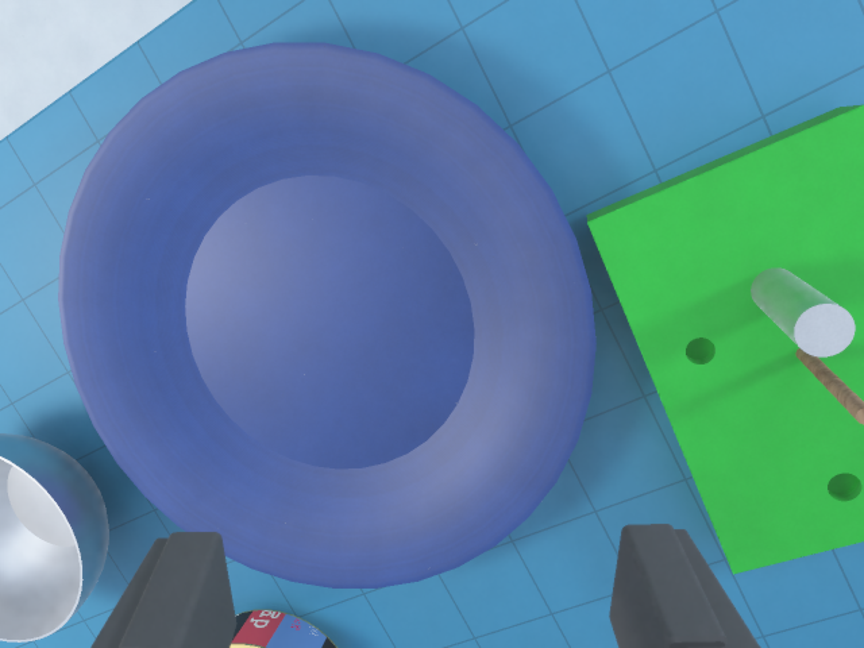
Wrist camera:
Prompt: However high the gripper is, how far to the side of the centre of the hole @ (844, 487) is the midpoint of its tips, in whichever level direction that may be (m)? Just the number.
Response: 0.141

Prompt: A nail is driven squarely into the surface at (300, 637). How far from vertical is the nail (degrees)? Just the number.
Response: 90

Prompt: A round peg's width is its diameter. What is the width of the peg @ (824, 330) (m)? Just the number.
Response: 0.016

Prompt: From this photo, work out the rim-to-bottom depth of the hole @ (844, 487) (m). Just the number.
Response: 0.007

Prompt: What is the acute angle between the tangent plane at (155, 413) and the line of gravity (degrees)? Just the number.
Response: 64

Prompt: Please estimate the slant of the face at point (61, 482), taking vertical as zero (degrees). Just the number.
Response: 7

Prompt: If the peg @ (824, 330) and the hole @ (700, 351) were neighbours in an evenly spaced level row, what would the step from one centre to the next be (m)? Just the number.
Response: 0.034

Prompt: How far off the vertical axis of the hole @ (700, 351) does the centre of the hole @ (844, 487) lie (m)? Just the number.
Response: 0.077

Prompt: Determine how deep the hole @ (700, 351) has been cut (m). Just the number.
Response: 0.007

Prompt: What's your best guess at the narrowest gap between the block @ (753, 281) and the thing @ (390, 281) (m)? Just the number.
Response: 0.006

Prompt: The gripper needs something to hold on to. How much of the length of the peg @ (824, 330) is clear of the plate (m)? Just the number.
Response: 0.056

